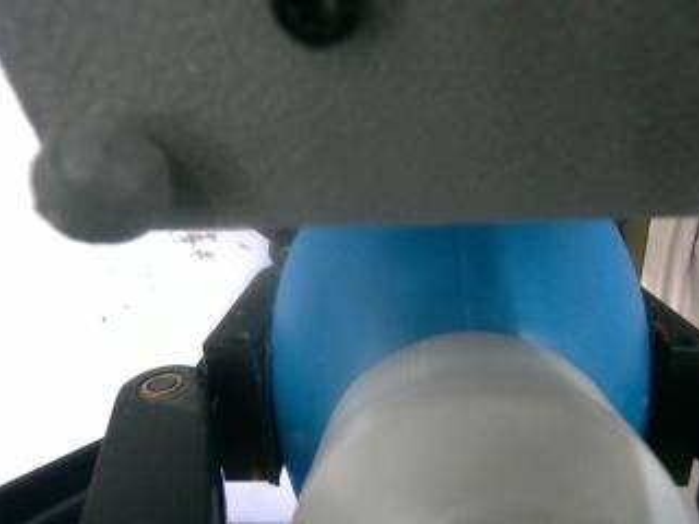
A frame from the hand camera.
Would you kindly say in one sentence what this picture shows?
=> It shows a close-up of a rounded blue object with a whitish front part between black gripper jaws, below a dark grey panel.
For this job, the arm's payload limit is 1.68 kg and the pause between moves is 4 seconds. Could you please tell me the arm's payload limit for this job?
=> The arm's payload limit is 1.68 kg.
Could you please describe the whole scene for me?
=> A smooth, rounded blue object with a whitish, rounded part in front of it sits between black gripper jaws. A dark grey textured panel with a rounded knob covers the top of the view. The background on the left is very bright and white, with a few small dark marks.
Looking at this photo, is the white cap located at [486, 435] or point [228, 260] farther from where the picture was taken?
=> Point [228, 260].
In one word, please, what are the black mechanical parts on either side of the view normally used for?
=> Gripping
